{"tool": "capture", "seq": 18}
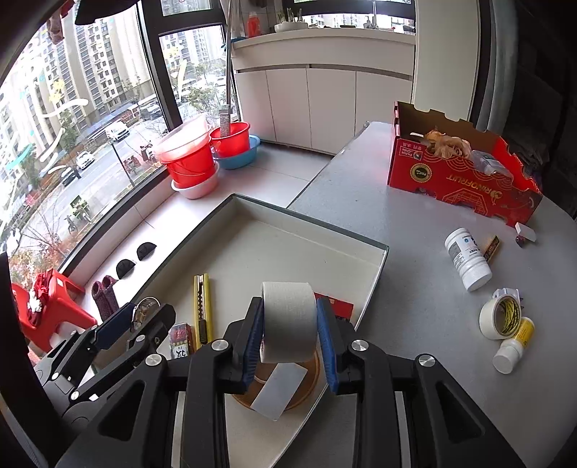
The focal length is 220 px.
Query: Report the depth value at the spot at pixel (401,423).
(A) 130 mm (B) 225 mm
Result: (A)
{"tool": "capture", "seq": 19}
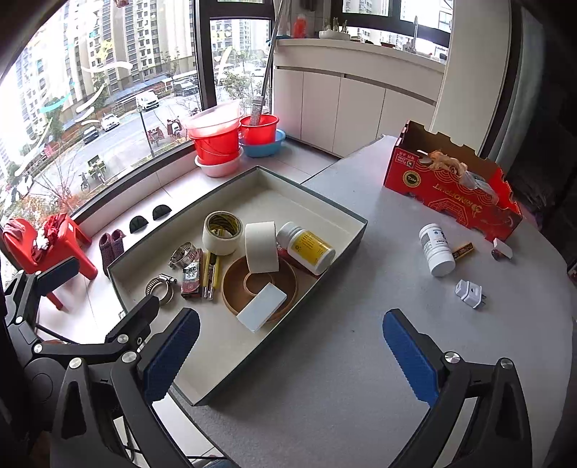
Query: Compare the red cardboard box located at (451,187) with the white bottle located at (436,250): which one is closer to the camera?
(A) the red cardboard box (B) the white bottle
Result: (B)
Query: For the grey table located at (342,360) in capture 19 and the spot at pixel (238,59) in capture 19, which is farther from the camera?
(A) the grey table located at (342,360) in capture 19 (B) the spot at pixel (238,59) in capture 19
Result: (B)
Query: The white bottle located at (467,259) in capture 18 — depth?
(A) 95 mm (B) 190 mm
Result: (B)
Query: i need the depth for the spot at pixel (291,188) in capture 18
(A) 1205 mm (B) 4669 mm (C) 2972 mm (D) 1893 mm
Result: (A)
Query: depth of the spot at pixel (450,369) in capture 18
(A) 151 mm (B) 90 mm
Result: (A)
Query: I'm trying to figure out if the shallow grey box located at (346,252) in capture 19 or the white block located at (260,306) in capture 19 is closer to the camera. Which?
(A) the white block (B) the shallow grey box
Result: (A)
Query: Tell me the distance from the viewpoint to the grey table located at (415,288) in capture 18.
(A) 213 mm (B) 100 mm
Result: (A)
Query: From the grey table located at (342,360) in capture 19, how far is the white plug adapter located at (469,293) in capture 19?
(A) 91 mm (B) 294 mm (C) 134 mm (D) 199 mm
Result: (D)
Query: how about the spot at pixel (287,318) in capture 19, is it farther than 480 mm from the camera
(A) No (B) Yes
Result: (A)
